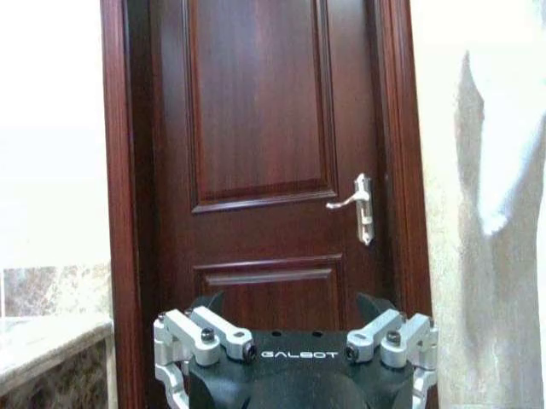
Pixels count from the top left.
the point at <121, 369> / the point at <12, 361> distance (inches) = 9.9
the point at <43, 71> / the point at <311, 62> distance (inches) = 31.5
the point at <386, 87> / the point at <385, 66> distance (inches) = 1.5
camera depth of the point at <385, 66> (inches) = 26.7
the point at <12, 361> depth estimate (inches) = 20.7
